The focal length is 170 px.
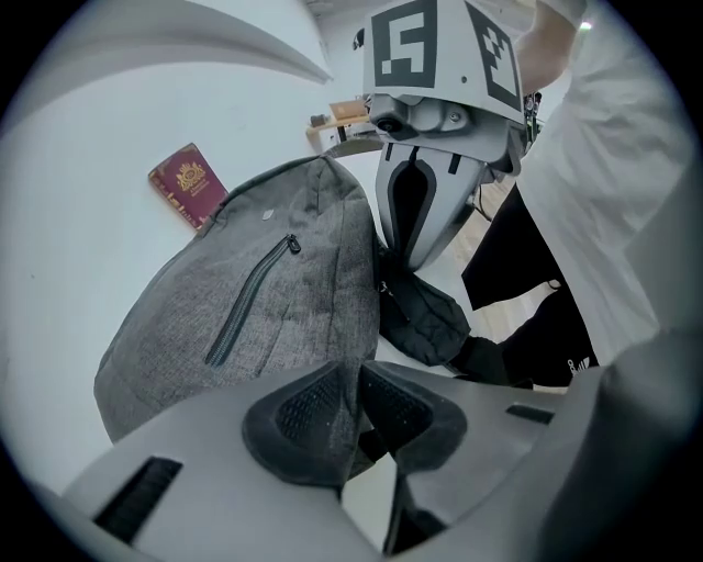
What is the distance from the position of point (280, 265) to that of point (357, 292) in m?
0.086

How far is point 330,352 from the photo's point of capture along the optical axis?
0.121 meters

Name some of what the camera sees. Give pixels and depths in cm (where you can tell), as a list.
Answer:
- slanted front-pocket zip (247, 302)
- black padded strap (423, 319): 13.1 cm
- grey fabric backpack (320, 254): 15.9 cm
- gold crest (189, 186)

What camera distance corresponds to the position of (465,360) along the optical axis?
107 mm

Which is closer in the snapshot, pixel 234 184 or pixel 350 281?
pixel 350 281

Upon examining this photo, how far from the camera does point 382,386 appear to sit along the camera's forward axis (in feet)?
0.269

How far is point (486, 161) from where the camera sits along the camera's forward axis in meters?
0.067

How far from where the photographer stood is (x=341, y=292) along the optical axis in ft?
0.434

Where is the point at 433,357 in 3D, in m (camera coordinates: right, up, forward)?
(0.063, -0.059, 0.114)

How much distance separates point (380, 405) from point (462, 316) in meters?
0.098

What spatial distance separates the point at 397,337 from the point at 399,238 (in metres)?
0.086

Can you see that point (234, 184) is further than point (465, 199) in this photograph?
Yes

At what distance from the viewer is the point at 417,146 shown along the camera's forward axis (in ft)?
0.326

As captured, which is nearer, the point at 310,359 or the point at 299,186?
the point at 310,359

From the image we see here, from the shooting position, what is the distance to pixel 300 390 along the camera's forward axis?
66mm

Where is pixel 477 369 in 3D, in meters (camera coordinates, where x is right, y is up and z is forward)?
(0.095, -0.067, 0.099)

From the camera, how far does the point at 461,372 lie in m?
0.106

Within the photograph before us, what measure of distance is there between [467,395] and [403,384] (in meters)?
0.029
